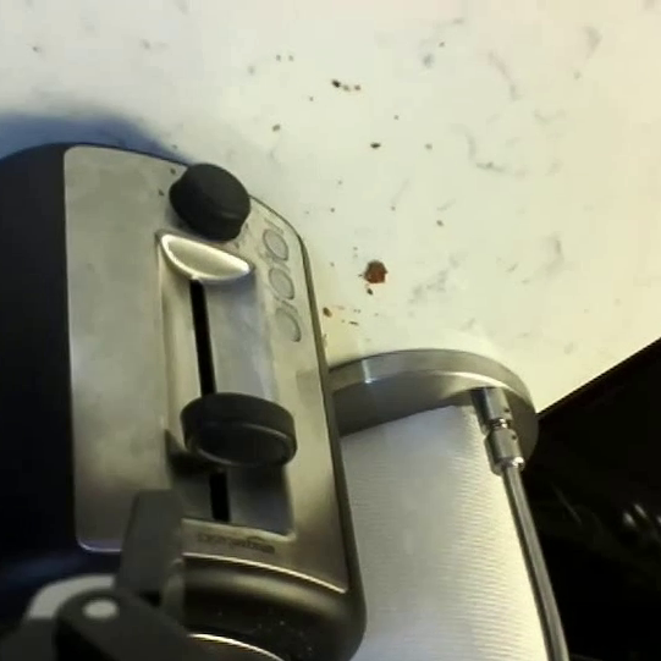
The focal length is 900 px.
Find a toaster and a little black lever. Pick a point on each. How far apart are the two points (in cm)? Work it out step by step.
Toaster: pixel (122, 390), depth ≈ 26.5 cm
Little black lever: pixel (240, 429), depth ≈ 25.7 cm
Difference across the image ≈ 3.7 cm
Depth difference = 26.5 - 25.7 = 0.8 cm
Distance = √(difference across the image² + depth difference²) = √(3.7² + 0.8²) = 3.8 cm
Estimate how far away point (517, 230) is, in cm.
40.8
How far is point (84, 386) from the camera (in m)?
0.262
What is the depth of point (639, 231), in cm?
41.8
